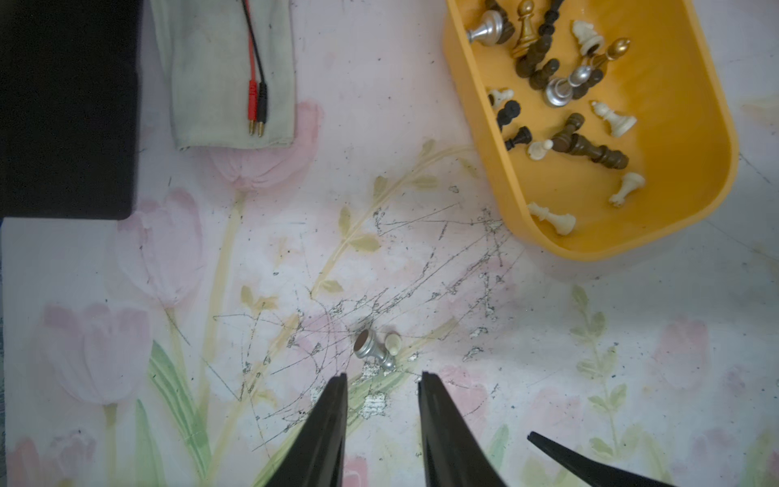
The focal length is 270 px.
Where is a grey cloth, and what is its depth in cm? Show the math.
Position in the image: (201, 29)
Edge pixels: (165, 74), (293, 73)
Size in the image = √((293 - 165)² + (74 - 73)²) = 128 px
Physical size ≈ 11.1 cm
Distance from the camera = focal length × physical size / size in the image = 270 × 11.1 / 128 = 23.4 cm
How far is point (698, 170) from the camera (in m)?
0.207
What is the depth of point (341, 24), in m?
0.260
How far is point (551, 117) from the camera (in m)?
0.258
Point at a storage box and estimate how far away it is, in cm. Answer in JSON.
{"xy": [661, 85], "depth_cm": 21.9}
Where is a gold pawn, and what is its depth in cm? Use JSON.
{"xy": [528, 37], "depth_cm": 24.0}
